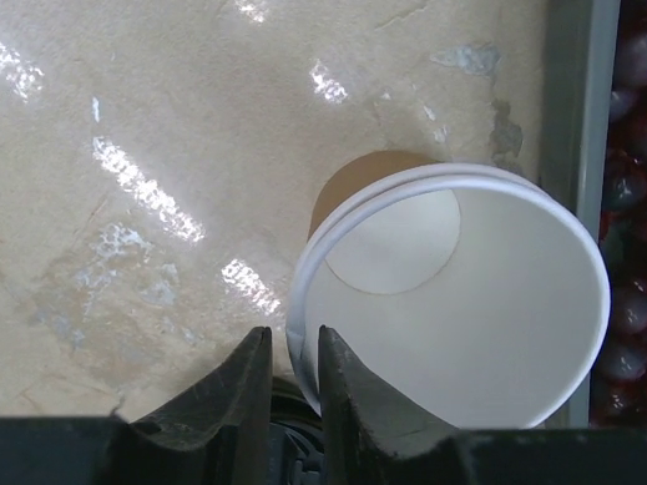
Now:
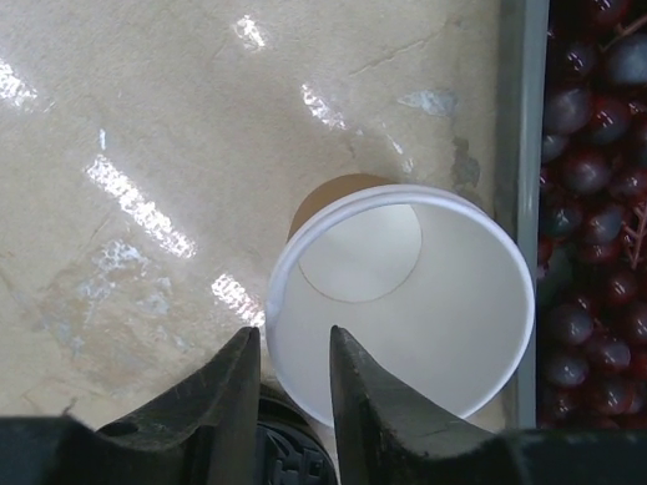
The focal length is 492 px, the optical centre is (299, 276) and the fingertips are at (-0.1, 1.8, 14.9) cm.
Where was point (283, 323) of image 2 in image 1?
[308, 317]
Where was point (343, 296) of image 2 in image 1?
[372, 288]
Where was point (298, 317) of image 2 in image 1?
[324, 311]
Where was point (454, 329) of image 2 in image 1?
[502, 320]
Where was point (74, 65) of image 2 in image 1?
[60, 23]
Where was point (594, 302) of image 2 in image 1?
out of view
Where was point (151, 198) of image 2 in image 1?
[152, 176]
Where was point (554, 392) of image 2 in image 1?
[607, 386]
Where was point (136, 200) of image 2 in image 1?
[136, 178]
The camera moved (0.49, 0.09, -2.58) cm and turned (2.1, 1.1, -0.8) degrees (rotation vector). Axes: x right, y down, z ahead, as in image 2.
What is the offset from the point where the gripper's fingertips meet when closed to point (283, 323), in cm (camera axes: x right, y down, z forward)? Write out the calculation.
Same point in image 1: (308, 317)
Lens distortion: small
With the camera's turn undone = (308, 317) rotated by (-2.1, -1.1, 0.8) degrees = (298, 335)
Disparity in x = 298 - 283 = 15 px
Pixels from centre = 298 - 299 = -1 px
Depth = (focal length · move right - pixels from centre · move ahead) / disparity = (492 · 0.49 - (-1) · (-2.58)) / 15 = (241.08 - 2.58) / 15 = 238.5 / 15 = 15.9 cm
Right of the camera = (x - centre x) · depth / focal length = (283 - 299) · 15.9 / 492 = -0.5 cm
Down from the camera = (y - centre y) · depth / focal length = (323 - 276) · 15.9 / 492 = 1.5 cm
From the fingertips = (right, down, depth) - fingertips = (-0.5, 1.5, 15.9) - (-0.1, 1.8, 14.9) = (-0.4, -0.3, 1.0) cm
Between the fingers? maybe
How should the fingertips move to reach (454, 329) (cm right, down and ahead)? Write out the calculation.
Same point in image 1: (502, 320)
Lens distortion: small
With the camera's turn undone = (502, 320) rotated by (-2.1, -1.1, 0.8) degrees = (491, 341)
Disparity in x = 491 - 454 = 37 px
Pixels from centre = 491 - 299 = 192 px
Depth = (focal length · move right - pixels from centre · move ahead) / disparity = (492 · 0.49 - 192 · (-2.58)) / 37 = (241.08 - (-495.36)) / 37 = 736.44 / 37 = 19.9 cm
Right of the camera = (x - centre x) · depth / focal length = (454 - 299) · 19.9 / 492 = 6.3 cm
Down from the camera = (y - centre y) · depth / focal length = (329 - 276) · 19.9 / 492 = 2.1 cm
From the fingertips = (right, down, depth) - fingertips = (6.3, 2.1, 19.9) - (-0.1, 1.8, 14.9) = (6.4, 0.3, 5.0) cm
Between the fingers? no
